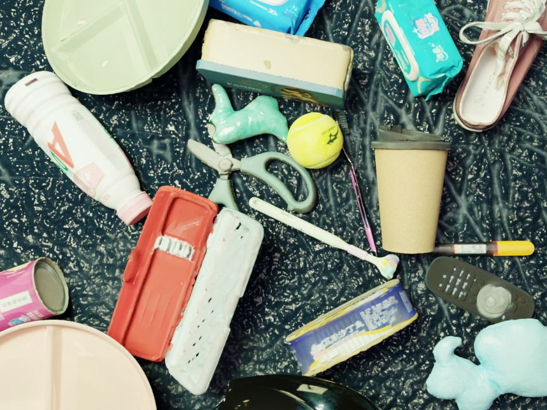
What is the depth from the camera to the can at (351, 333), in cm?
66.6
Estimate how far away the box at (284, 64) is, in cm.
67.5
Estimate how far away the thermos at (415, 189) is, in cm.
67.4
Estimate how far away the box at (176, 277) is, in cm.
66.2
